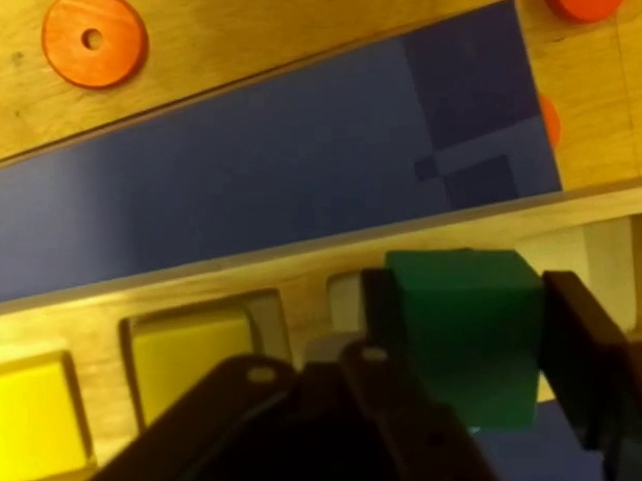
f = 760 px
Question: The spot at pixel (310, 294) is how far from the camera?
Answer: ~0.188 meters

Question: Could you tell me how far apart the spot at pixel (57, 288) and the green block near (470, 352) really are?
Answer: ~0.100 meters

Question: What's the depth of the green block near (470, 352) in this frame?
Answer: ~0.165 meters

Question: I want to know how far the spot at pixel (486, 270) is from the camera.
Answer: ~0.172 meters

